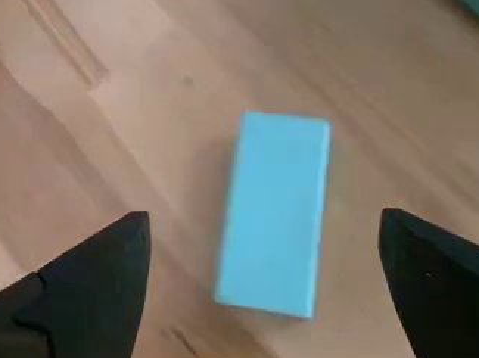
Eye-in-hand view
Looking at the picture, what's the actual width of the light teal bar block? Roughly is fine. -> 0.03 m
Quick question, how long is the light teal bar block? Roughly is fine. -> 0.06 m
